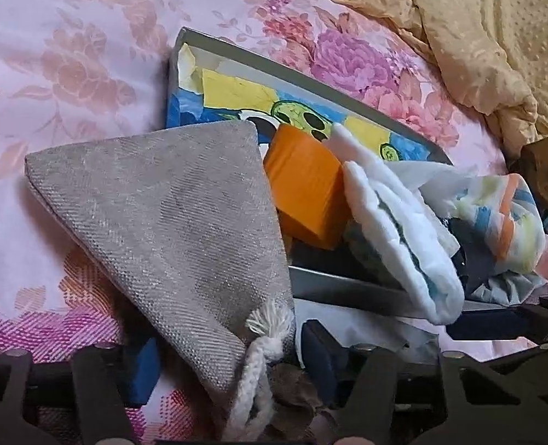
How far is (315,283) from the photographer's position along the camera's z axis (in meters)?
0.212

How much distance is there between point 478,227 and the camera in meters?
0.291

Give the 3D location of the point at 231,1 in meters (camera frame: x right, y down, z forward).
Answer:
(-0.043, -0.254, 0.421)

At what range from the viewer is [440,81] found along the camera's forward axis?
558 mm

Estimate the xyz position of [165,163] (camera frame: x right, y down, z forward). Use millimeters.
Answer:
(-45, -25, 166)

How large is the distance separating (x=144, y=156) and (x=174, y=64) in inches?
6.37

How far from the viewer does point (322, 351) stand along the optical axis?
11.7 cm

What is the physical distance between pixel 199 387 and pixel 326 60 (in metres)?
0.413

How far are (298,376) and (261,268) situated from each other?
4.5cm

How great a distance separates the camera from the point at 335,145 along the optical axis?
0.760 feet

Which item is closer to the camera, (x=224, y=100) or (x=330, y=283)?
(x=330, y=283)

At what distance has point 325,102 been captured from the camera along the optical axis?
423 mm

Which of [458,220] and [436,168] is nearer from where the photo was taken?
[436,168]

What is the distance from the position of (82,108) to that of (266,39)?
298 mm

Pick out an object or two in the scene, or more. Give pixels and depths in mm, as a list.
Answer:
- grey linen drawstring pouch (176, 227): 155 mm
- shallow cartoon-printed box (318, 82): 403 mm

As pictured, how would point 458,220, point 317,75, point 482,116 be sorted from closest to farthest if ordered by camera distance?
point 458,220 → point 317,75 → point 482,116

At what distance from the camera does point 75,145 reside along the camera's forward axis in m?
0.141

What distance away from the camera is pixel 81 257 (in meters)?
0.136
